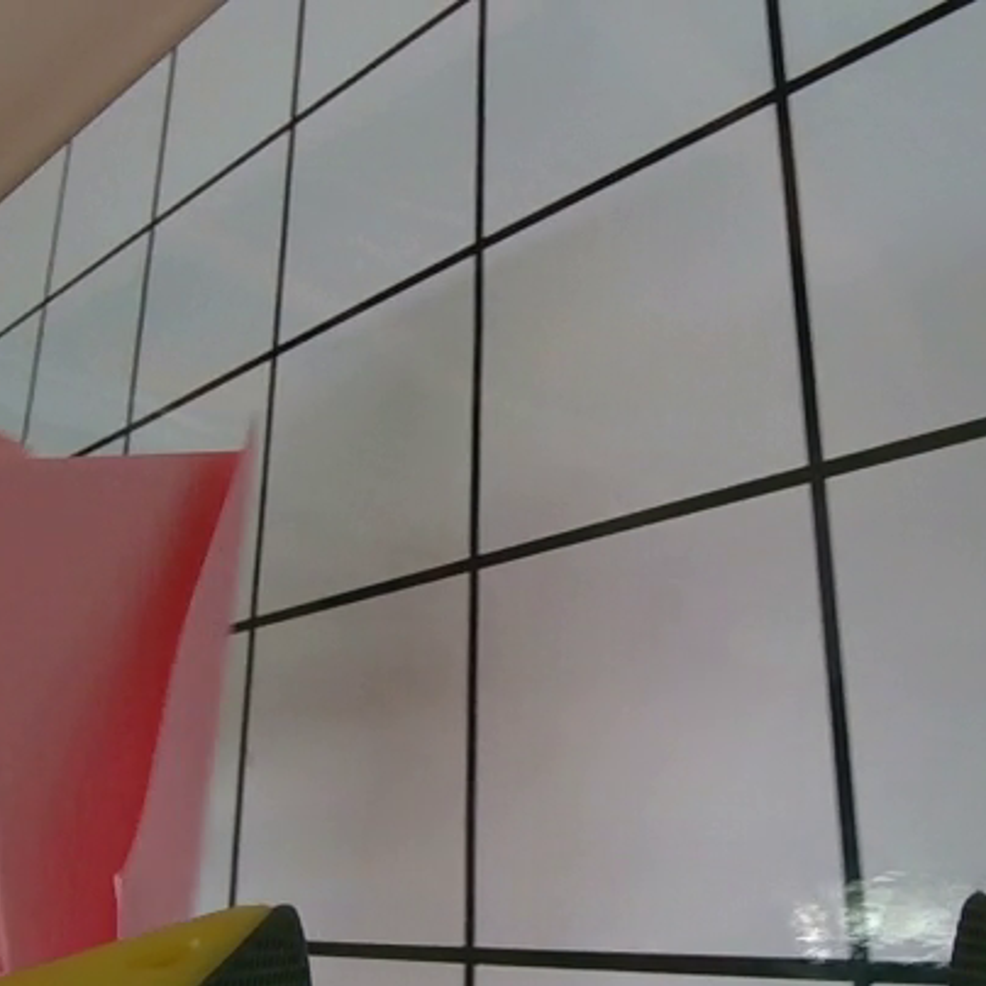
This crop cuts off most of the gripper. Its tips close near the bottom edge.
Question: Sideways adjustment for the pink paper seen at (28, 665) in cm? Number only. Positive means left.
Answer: 9.2

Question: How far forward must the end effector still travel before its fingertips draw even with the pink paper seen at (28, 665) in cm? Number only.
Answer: 5.9

